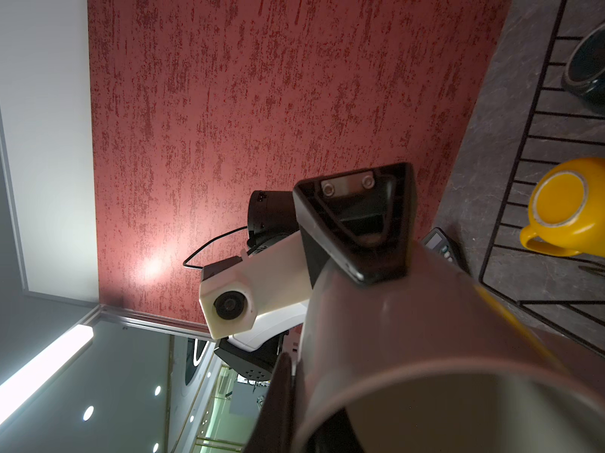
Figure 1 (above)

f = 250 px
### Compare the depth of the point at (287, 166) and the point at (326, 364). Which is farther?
The point at (287, 166).

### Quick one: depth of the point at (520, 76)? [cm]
47.1 cm.

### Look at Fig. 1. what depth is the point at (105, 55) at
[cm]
60.5 cm.

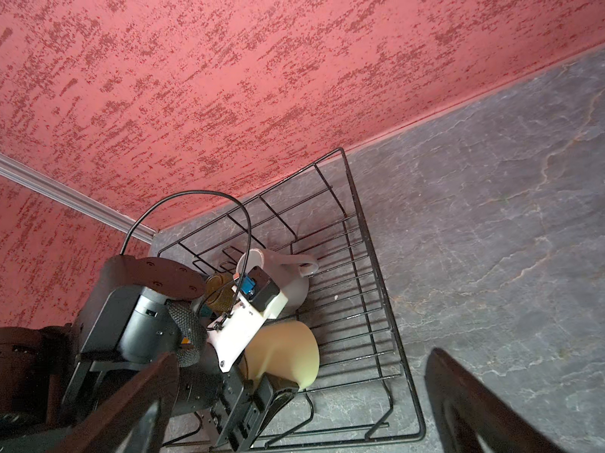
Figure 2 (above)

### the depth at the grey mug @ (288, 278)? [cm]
38.1 cm.

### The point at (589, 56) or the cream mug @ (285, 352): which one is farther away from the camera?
The point at (589, 56).

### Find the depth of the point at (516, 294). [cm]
30.4 cm.

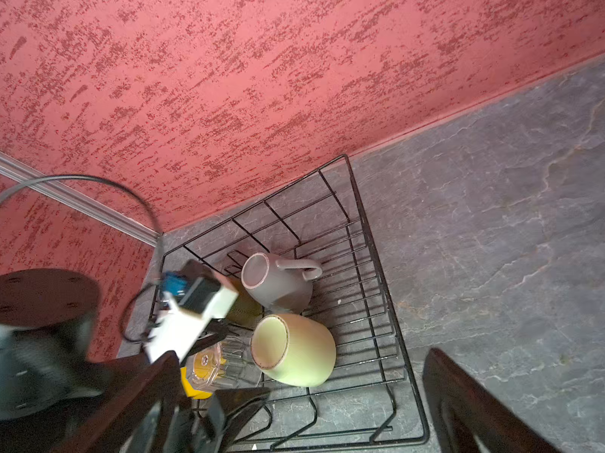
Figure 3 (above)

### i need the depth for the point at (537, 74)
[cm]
41.6 cm.

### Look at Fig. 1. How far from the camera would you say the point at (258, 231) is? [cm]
24.4 cm.

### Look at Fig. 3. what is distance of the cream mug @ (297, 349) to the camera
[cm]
30.0 cm.

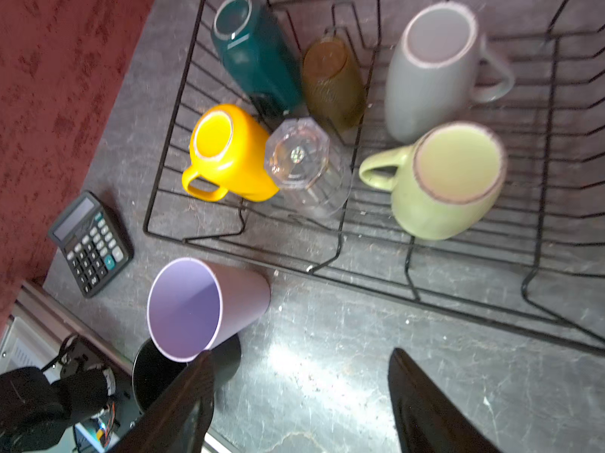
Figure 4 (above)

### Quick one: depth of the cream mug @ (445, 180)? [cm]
18.0 cm.

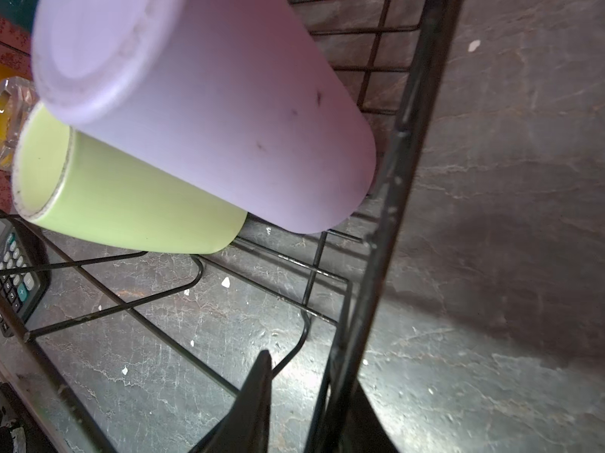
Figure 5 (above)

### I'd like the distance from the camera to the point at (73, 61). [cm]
5.9 cm.

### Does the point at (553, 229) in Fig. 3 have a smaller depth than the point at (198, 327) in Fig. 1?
Yep.

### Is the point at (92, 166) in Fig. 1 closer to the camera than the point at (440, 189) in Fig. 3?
Nope.

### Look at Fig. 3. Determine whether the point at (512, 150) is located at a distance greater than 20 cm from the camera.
Yep.

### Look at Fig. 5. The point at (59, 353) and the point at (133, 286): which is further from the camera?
The point at (59, 353).

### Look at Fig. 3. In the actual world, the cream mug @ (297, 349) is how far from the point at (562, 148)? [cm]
43.6 cm.

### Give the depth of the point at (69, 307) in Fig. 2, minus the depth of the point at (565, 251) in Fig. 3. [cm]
36.9 cm.

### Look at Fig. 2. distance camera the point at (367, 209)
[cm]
46.0 cm.

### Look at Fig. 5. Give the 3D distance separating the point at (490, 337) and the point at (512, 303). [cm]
2.1 cm.

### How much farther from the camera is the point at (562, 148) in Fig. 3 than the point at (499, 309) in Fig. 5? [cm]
21.1 cm.

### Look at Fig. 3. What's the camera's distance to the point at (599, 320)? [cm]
26.9 cm.

